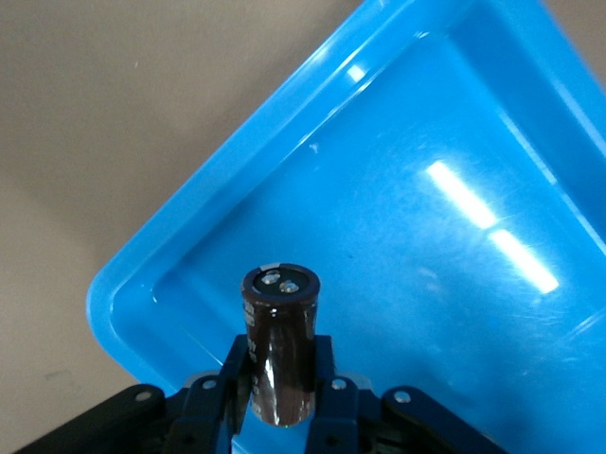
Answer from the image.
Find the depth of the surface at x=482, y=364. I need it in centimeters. 21.9
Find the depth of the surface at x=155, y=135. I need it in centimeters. 19.6
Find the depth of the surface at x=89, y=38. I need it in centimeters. 18.5
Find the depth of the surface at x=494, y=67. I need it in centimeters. 16.6
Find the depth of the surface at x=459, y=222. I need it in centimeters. 19.6
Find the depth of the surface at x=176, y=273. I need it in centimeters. 21.4
